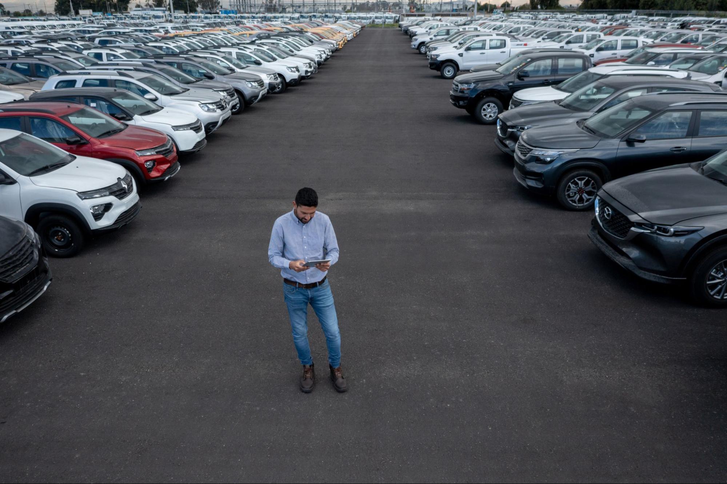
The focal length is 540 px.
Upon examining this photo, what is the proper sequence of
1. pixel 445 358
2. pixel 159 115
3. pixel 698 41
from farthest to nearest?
pixel 698 41 > pixel 159 115 > pixel 445 358

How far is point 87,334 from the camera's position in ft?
18.3

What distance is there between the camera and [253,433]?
13.8 ft

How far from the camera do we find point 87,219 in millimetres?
7227

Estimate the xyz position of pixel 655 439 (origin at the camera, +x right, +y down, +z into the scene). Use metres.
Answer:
(2.20, 1.49, 4.07)

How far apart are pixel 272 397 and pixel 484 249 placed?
3.96 metres

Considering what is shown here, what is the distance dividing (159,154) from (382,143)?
18.1ft

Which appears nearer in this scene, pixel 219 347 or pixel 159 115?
pixel 219 347

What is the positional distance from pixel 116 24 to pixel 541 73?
167 feet

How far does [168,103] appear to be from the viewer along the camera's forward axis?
42.5 feet

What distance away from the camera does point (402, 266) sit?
23.0 ft

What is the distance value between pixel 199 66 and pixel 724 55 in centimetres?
1635

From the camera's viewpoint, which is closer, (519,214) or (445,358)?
(445,358)

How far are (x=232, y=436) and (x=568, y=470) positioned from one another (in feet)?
8.13

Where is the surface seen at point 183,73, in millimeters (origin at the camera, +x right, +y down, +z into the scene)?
(-5339, -5000, 15961)

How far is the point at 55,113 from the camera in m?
9.02

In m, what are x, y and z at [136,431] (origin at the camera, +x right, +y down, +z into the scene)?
(-1.77, 1.48, 4.21)

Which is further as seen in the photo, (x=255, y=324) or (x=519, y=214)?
(x=519, y=214)

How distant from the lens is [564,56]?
50.1 feet

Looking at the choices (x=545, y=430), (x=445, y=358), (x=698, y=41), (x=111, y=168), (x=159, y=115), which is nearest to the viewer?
(x=545, y=430)

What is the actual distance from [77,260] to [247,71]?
13876mm

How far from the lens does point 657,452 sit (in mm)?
3949

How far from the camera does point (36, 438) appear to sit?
4145 millimetres
